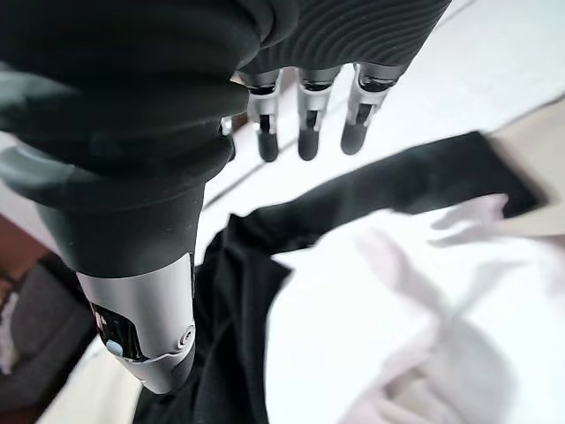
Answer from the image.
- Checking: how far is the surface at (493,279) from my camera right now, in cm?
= 14
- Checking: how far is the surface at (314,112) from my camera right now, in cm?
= 15
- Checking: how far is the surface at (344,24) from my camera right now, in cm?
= 8
